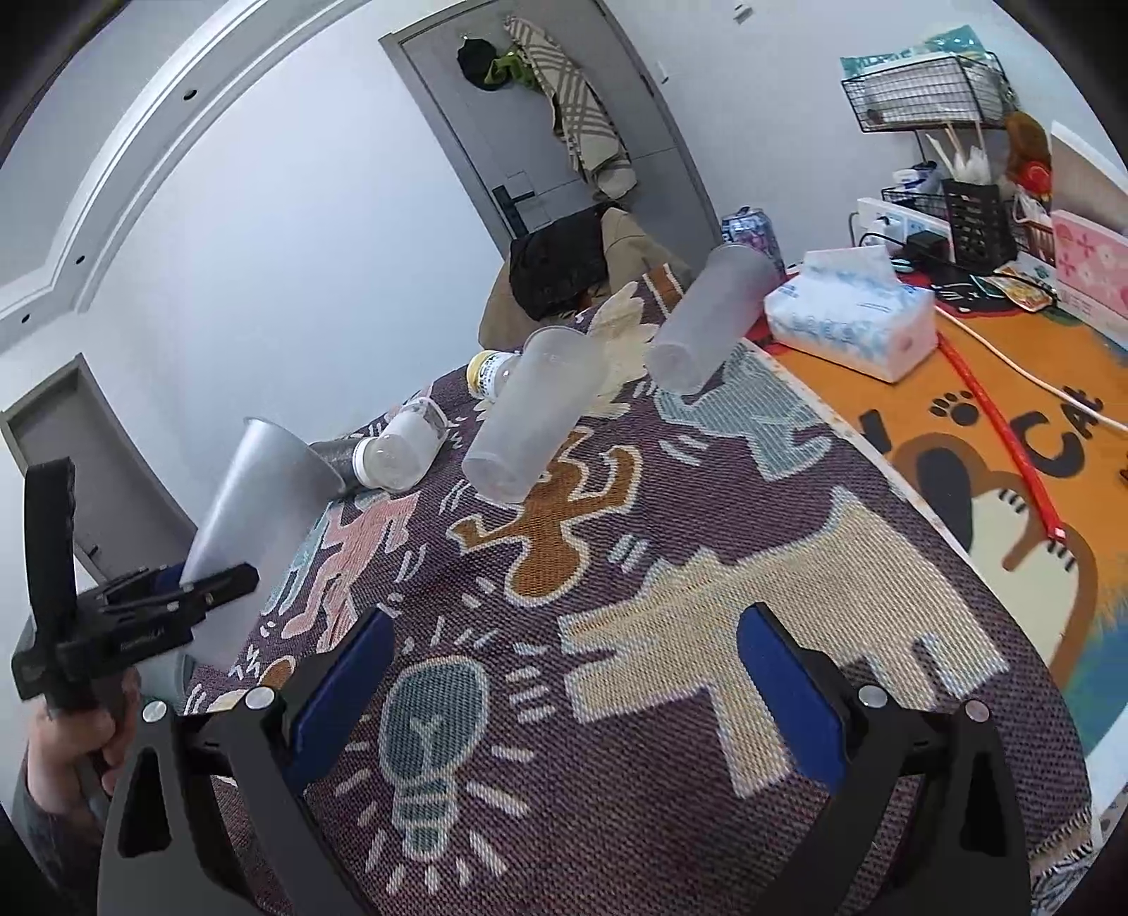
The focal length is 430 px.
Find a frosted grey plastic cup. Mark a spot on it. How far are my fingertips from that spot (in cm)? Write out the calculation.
Where the fingertips would meet: at (567, 602), depth ~ 12.9 cm
Frosted grey plastic cup: at (558, 376), depth ~ 35.9 cm
Forward = object depth - fingertip depth = 35.9 - 12.9 = 23.0 cm
Right of the fingertips ~ -0.6 cm
Down from the fingertips ~ -12.6 cm
Total distance = sqrt(forward**2 + right**2 + down**2) = sqrt(23.0**2 + (-0.6)**2 + (-12.6)**2) = 26.2 cm
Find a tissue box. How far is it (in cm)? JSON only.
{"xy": [847, 310], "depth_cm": 26.0}
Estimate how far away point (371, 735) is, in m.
0.21
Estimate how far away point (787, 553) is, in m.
0.19
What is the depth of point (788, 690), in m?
0.08
